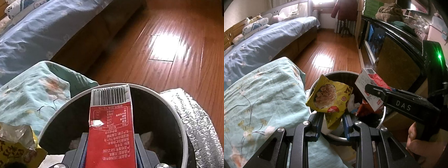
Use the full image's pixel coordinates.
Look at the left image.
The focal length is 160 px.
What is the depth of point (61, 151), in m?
0.24
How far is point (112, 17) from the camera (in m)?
1.11
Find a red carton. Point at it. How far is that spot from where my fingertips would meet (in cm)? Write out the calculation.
Where the fingertips would meet: pixel (110, 140), depth: about 12.9 cm
Red carton: pixel (111, 146), depth: about 9.6 cm
Forward = object depth - fingertip depth = 9.6 - 12.9 = -3.3 cm
Right of the fingertips: about 0.0 cm
Down from the fingertips: about -0.5 cm
Total distance = sqrt(forward^2 + right^2 + down^2) = sqrt((-3.3)^2 + 0.0^2 + (-0.5)^2) = 3.3 cm
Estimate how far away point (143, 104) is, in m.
0.22
